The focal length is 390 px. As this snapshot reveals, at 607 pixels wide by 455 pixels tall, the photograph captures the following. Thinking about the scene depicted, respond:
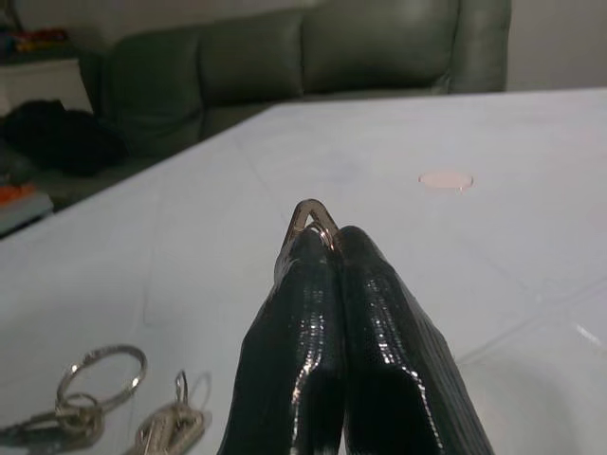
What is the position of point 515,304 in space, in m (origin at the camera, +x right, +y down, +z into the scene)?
(0.113, 0.042, 0.202)

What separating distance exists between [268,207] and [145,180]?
0.699ft

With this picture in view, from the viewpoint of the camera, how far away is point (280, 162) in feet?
1.54

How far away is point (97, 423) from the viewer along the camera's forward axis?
0.563 ft

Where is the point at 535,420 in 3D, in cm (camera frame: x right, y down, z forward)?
(8.9, 7.5, 14.5)

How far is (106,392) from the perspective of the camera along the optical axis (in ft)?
0.61

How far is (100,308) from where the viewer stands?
0.25m

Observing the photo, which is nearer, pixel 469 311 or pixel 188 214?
pixel 469 311

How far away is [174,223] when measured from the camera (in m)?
0.35

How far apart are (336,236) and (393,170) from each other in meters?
0.32

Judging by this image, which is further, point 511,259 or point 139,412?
point 511,259

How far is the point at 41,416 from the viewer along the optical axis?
7.02 inches

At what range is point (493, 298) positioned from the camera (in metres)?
0.21

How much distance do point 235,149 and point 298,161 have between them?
0.450 feet

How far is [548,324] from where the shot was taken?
0.611ft

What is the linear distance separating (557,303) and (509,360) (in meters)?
0.05

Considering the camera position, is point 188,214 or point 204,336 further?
point 188,214
